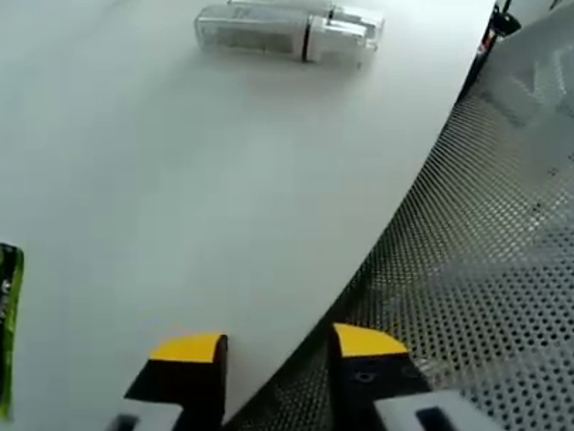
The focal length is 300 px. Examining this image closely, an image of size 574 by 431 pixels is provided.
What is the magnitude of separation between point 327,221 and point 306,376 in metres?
0.08

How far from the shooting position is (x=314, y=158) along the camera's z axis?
16.5 cm

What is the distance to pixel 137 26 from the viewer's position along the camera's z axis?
211 mm

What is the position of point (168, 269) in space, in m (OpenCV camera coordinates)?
(-0.058, 0.027, 0.137)

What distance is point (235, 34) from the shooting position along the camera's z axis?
179mm

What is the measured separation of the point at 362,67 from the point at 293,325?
0.18 metres

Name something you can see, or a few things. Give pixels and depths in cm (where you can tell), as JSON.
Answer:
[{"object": "white table", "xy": [146, 180], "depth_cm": 15.4}, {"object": "white mesh chair", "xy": [557, 238]}]

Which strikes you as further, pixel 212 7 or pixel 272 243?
pixel 212 7

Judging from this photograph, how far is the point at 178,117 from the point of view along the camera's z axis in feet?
0.56

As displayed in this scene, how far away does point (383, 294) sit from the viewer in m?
0.15

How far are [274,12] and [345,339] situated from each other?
8.07 inches

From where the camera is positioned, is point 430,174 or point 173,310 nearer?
point 173,310

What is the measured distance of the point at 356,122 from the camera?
0.18m

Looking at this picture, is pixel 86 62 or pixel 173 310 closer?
pixel 173 310

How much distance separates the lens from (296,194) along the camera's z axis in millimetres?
156

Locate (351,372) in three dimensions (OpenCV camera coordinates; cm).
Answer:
(2.0, 5.0, 8.3)

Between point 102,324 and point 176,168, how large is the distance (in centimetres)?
9.4

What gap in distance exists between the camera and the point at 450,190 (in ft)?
0.54
